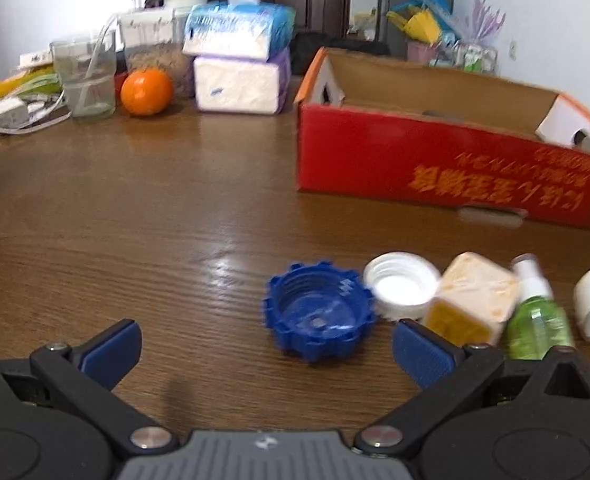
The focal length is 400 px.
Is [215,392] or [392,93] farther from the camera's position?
[392,93]

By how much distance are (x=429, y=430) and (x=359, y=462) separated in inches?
0.66

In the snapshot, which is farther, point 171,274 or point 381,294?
point 171,274

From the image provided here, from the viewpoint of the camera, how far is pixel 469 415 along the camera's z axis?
2.52 inches

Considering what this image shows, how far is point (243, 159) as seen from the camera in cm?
34.1

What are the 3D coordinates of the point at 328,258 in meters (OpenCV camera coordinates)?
(0.021, 0.011, 0.241)

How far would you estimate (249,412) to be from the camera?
15.8cm

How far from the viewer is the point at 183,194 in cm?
29.2

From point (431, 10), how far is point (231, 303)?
262.3cm

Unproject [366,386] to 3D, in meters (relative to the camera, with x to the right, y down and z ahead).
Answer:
(0.033, 0.067, 0.170)

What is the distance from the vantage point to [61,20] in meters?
2.248

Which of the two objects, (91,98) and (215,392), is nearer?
(215,392)

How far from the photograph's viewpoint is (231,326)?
19.5 centimetres

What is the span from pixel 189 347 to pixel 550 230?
28.4cm

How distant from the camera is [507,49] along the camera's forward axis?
1566 mm

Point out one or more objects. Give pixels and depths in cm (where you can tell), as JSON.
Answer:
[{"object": "green spray bottle", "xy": [537, 317], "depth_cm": 16.9}, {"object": "red cardboard box", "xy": [455, 169], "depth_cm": 26.8}, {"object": "white cap", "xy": [401, 285], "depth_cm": 20.2}, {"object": "blue ridged cap", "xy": [319, 314], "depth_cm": 19.2}, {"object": "cream cube", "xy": [471, 298], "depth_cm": 17.2}, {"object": "glass", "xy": [84, 79]}]

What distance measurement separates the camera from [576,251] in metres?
0.254

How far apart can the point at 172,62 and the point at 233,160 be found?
0.212 meters
